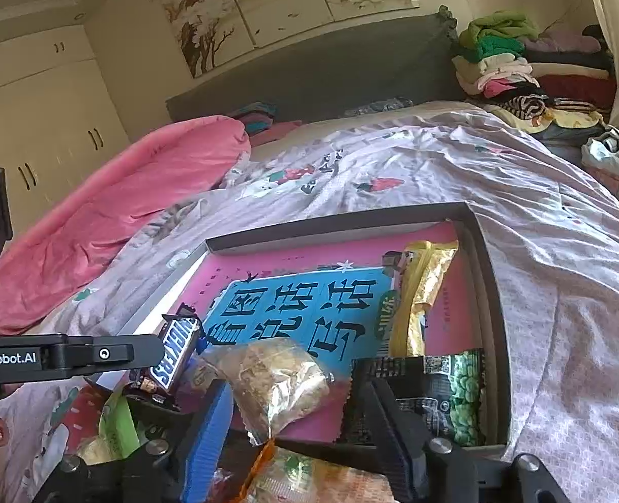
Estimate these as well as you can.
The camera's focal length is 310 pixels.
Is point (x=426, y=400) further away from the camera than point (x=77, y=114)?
Nope.
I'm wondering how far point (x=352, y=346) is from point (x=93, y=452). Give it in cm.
20
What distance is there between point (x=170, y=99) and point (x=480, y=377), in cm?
282
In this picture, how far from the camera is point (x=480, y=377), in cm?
12
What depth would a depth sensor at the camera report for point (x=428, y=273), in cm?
18
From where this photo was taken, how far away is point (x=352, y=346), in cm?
19
